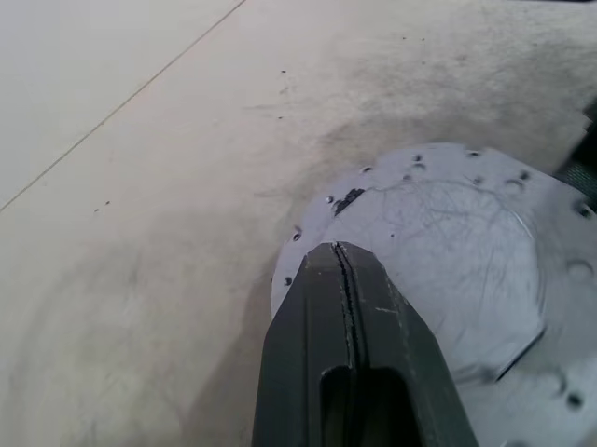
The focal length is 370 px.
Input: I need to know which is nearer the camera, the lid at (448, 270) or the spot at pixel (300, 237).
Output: the lid at (448, 270)
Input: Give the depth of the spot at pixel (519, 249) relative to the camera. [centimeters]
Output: approximately 9.4 centimeters
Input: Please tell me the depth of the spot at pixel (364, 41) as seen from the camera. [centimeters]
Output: approximately 24.3 centimeters
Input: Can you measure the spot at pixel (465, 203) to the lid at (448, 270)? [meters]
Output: approximately 0.022 meters
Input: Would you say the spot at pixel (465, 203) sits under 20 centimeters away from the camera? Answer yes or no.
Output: yes
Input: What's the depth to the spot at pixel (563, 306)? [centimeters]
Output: approximately 8.3 centimeters
